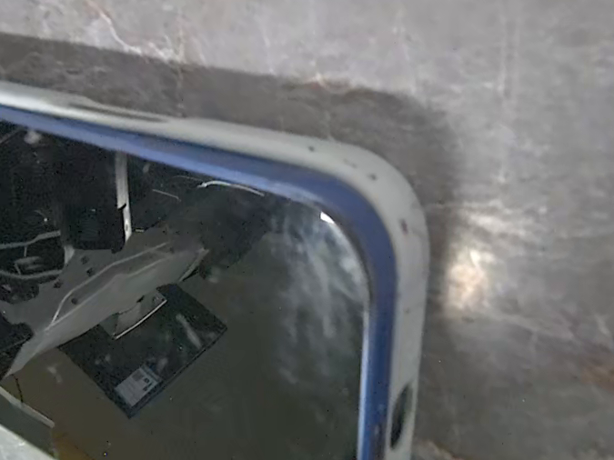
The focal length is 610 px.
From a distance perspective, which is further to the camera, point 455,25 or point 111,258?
point 111,258

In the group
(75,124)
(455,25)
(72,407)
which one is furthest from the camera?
(72,407)

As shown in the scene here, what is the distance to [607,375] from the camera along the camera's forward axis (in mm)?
82

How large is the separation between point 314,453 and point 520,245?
1.77 inches

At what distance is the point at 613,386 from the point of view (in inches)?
3.23

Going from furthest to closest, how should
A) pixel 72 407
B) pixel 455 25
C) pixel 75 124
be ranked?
pixel 72 407
pixel 75 124
pixel 455 25

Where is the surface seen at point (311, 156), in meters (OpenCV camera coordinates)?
(0.001, -0.010, 0.088)

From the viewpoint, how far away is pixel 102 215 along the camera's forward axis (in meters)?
0.108

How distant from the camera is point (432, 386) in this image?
0.097m

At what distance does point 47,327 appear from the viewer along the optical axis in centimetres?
12.7

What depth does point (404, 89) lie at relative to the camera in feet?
0.274

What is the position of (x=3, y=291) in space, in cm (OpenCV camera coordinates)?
(-6.2, 1.1, 13.1)

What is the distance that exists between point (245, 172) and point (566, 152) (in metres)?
0.042

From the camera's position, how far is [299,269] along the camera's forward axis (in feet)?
0.295

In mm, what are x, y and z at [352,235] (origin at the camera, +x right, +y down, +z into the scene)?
(6, 1, 81)

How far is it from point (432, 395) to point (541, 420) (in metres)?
0.017

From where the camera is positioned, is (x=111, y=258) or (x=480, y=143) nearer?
(x=480, y=143)

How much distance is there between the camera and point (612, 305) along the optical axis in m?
0.079

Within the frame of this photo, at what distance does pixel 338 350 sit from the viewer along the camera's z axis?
0.091m

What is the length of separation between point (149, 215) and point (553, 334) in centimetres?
6.4

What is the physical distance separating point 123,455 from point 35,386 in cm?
2.5

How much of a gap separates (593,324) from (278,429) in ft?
0.168

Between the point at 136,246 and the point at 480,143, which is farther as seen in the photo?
the point at 136,246
